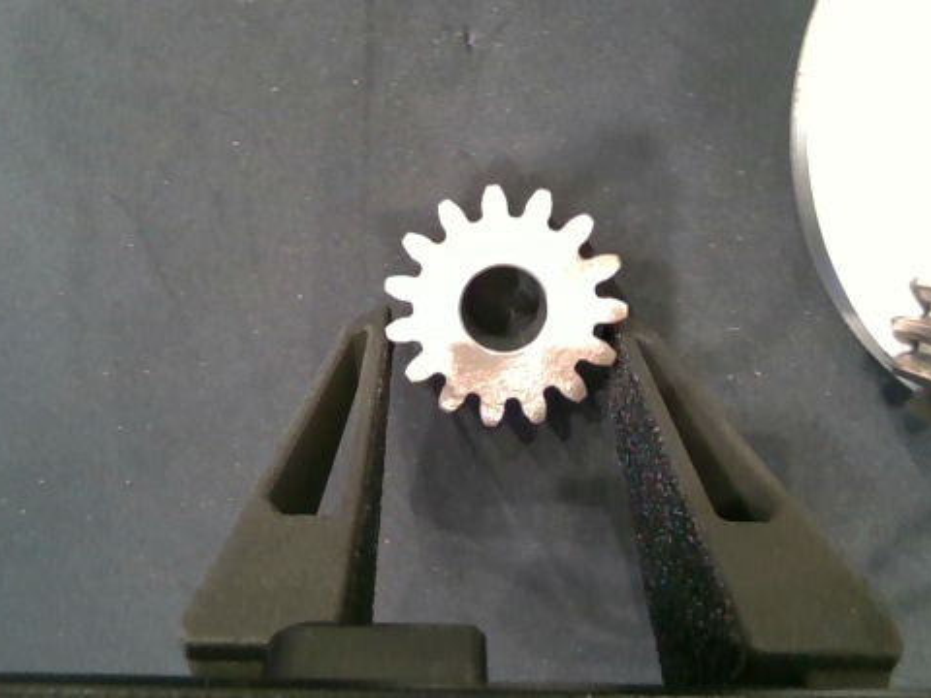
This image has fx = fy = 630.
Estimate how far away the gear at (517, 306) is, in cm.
11.6
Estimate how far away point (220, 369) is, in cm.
14.1
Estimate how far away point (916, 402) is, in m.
0.120
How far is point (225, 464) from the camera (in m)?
0.145
